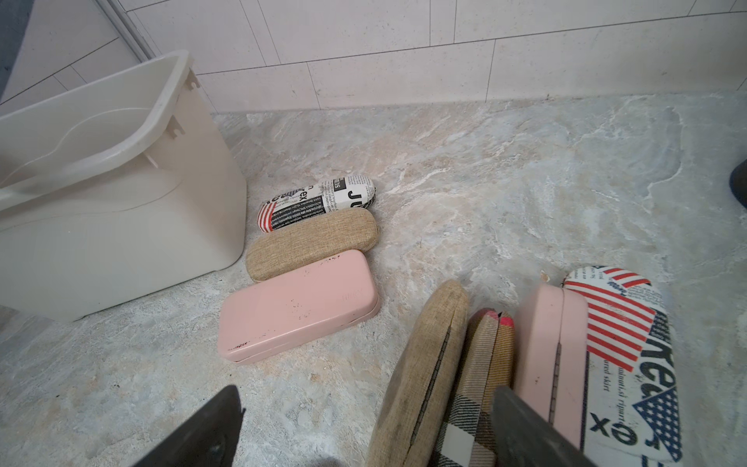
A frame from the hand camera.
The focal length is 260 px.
Lining my fingers up with the pink hinged case located at (323, 297) takes a sideways move of 4.0cm to the left.
The arm brings its fingertips to the plaid case located at (465, 443) by translating the gripper 6.0cm to the right, 7.6cm down and 2.8cm forward.
The along-axis distance from the fingertips to the pink hinged case located at (323, 297) works out to 15.1cm.
